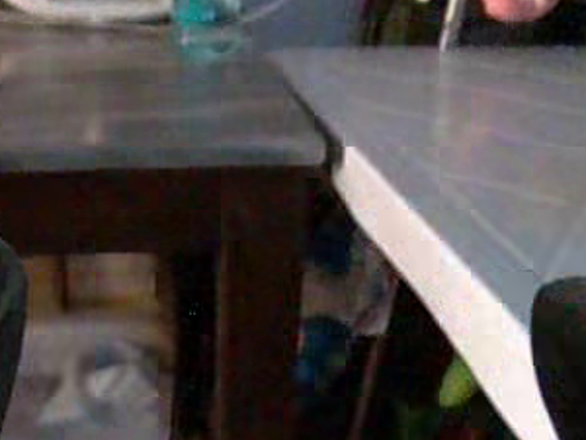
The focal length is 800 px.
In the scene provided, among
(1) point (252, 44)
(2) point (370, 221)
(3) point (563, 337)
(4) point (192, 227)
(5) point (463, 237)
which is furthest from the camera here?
(1) point (252, 44)

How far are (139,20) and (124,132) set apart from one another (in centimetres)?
34.6

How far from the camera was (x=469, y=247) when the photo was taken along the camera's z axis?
396 mm

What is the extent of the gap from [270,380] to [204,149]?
21.4 centimetres

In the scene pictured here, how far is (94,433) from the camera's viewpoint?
2.997ft

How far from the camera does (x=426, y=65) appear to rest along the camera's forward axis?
30.83 inches

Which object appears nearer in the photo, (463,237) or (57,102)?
(463,237)

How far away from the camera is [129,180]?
20.89 inches

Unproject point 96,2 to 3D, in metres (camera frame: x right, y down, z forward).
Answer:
(-0.212, -0.233, 0.842)

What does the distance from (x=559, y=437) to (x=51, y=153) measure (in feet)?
1.518

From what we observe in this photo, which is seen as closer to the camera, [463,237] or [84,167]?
[463,237]

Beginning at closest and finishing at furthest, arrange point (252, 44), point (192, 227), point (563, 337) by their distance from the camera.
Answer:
point (563, 337) → point (192, 227) → point (252, 44)

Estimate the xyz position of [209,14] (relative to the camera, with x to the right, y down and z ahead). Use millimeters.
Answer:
(-78, -190, 736)

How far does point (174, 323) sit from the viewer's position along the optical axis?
1.111 metres

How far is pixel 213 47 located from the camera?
2.464 ft

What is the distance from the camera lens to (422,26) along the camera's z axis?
0.913 meters

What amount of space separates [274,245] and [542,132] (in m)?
0.208

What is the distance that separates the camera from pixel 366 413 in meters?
1.091

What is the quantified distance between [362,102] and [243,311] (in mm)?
195

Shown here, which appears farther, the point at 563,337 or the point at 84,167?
the point at 84,167

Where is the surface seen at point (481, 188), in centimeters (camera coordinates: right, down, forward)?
(10.9, -1.8, 47.4)

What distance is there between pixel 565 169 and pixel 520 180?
0.147ft

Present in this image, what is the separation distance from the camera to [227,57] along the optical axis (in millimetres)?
760
